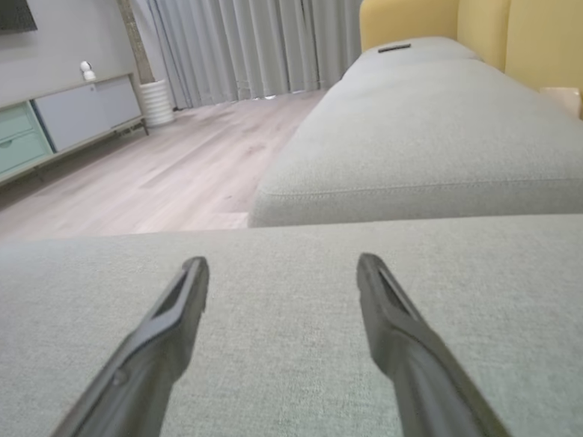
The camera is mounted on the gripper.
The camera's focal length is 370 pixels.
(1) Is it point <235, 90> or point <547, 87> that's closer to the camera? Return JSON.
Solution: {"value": "point <547, 87>"}
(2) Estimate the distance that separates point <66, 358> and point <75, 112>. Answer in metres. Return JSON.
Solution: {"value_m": 2.58}
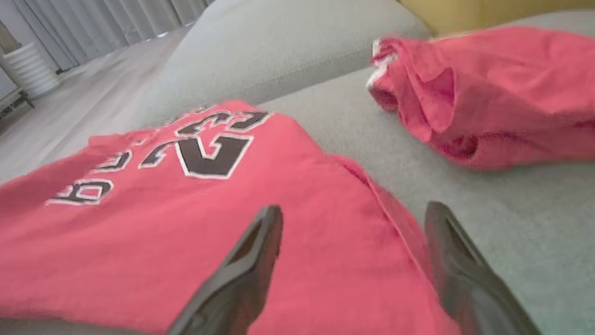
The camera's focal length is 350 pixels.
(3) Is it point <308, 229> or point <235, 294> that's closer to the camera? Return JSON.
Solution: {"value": "point <235, 294>"}
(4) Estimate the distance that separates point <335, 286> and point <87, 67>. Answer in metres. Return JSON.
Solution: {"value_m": 3.96}
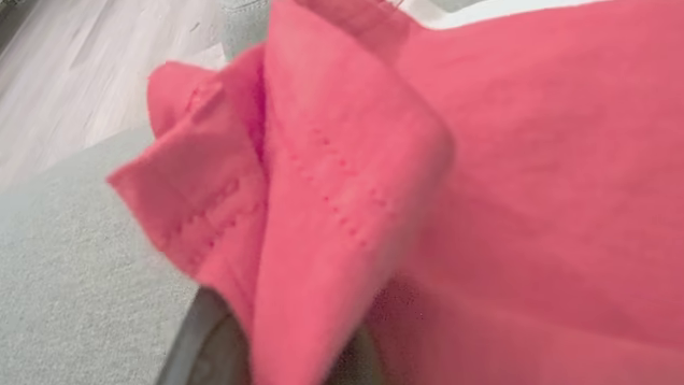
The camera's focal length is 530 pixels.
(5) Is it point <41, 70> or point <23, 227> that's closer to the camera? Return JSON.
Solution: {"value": "point <23, 227>"}
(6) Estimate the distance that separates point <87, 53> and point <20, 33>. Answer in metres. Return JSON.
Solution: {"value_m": 1.01}
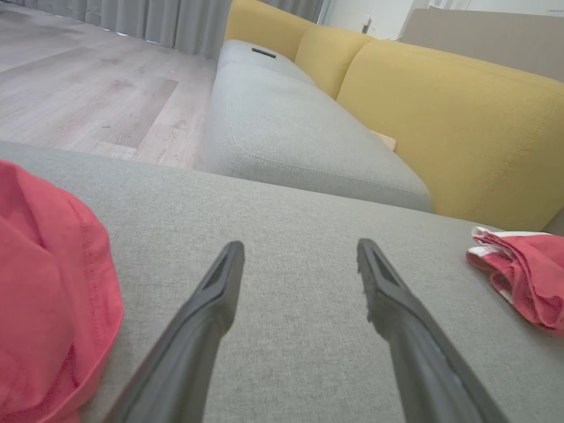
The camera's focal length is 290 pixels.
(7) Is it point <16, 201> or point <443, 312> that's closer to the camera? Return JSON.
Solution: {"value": "point <16, 201>"}
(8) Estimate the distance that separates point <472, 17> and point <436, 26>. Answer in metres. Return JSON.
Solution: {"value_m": 0.24}
